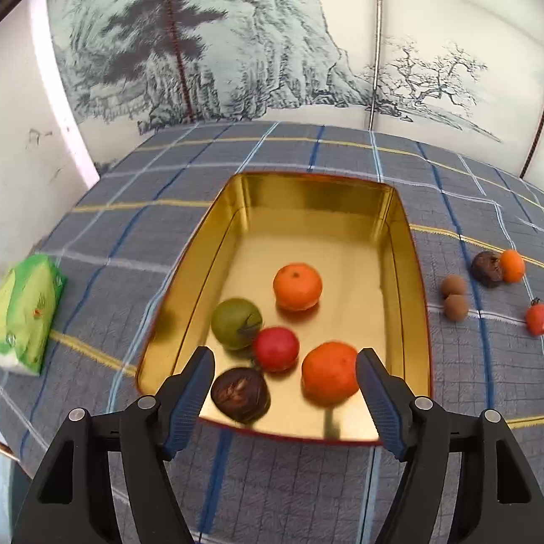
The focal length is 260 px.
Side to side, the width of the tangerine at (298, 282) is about 3.7 centimetres.
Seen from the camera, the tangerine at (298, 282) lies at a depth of 19.1 centimetres.
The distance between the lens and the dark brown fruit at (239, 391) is 15.0 centimetres.
